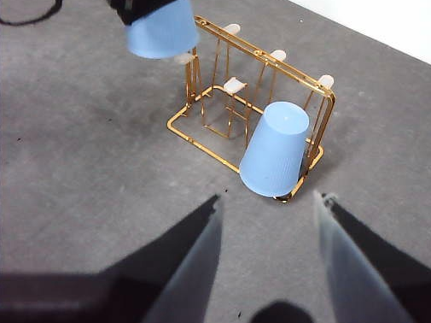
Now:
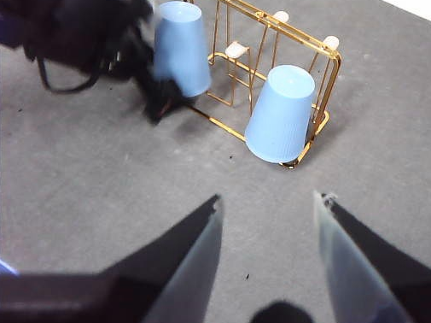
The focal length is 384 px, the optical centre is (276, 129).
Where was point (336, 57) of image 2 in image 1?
[330, 96]
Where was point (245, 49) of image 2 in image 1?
[243, 84]
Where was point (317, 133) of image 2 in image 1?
[310, 168]
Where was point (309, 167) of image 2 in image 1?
[303, 202]
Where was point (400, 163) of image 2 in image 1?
[394, 201]
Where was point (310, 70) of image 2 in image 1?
[305, 106]
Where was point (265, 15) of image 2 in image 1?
[263, 54]
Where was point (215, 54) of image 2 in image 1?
[214, 87]
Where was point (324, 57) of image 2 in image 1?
[319, 95]
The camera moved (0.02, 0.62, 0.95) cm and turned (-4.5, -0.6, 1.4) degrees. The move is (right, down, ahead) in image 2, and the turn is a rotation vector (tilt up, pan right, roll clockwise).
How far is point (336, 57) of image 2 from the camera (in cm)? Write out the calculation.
Same point in image 1: (330, 96)
Lens distortion: small
Corrected for the turn = (330, 96) rotated by (4.5, 0.6, -1.4) degrees = (333, 64)
Parallax in y = 64 - 57 = 7 px, too small to triangulate
Estimated depth ~ 44.5 cm
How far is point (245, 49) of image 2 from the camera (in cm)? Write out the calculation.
Same point in image 1: (243, 84)
Lens distortion: small
Corrected for the turn = (243, 84) rotated by (4.5, 0.6, -1.4) degrees = (245, 54)
Parallax in y = 54 - 49 = 5 px, too small to triangulate
Estimated depth ~ 46.9 cm
